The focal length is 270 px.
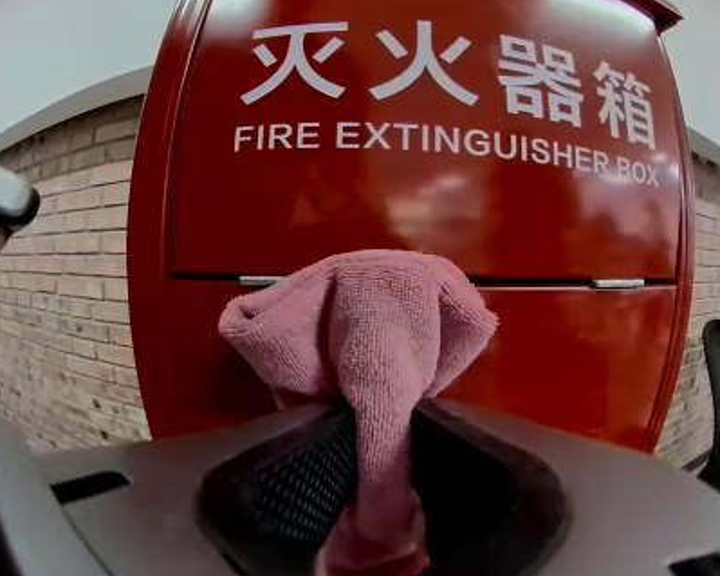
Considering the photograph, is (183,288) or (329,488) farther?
(183,288)

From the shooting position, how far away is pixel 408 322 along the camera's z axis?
9.9 centimetres

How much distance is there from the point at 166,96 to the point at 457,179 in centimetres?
14.8

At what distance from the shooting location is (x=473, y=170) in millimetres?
102

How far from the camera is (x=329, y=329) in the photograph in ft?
0.347

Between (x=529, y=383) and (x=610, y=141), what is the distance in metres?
0.131

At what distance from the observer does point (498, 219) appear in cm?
10.5

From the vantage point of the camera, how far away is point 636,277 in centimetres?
10.6

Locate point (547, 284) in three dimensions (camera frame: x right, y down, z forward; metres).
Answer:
(0.087, 0.000, 0.110)

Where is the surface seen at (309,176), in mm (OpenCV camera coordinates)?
(-22, -46, 107)

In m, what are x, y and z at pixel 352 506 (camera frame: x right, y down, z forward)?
(-0.005, 0.094, 0.104)

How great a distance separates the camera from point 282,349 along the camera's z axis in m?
0.104

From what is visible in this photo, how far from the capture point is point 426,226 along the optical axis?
0.108 m

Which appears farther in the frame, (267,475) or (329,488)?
(329,488)

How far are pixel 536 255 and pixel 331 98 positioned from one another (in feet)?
0.375

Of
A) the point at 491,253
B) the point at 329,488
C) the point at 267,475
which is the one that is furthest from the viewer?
the point at 491,253

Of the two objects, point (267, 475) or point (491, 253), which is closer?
point (267, 475)

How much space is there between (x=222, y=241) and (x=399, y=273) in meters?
0.078

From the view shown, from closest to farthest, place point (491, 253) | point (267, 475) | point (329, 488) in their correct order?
point (267, 475)
point (329, 488)
point (491, 253)

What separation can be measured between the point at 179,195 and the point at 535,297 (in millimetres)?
171

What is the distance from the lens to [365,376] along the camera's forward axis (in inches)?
3.81

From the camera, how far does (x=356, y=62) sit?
0.097 metres

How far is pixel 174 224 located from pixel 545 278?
0.174 meters
